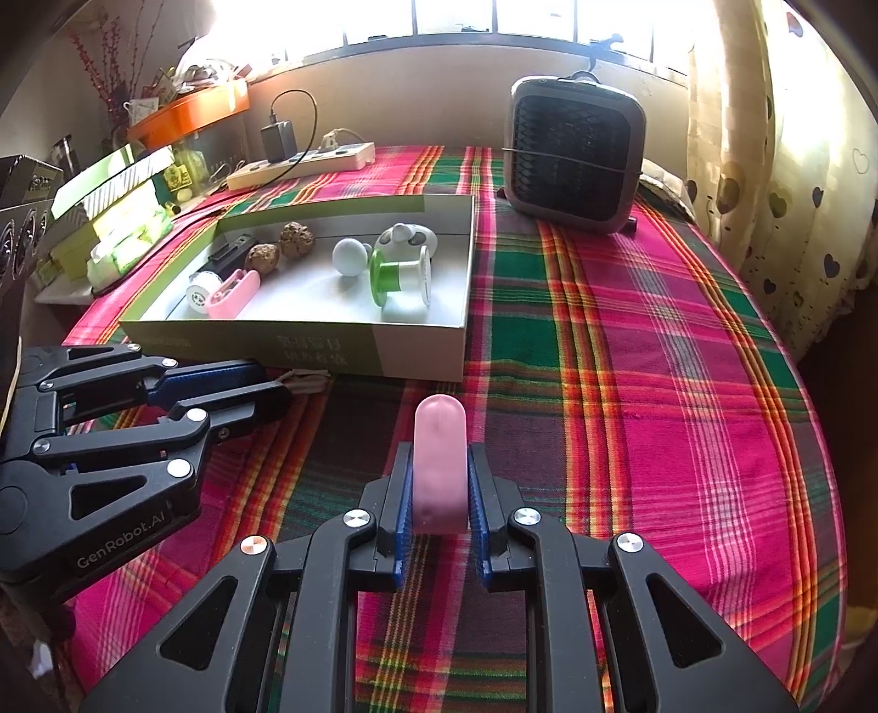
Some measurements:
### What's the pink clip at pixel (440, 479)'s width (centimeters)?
Approx. 1.7cm.

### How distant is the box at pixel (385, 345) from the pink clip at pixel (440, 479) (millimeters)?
Approx. 66mm.

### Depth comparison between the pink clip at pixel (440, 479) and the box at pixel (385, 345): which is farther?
The box.

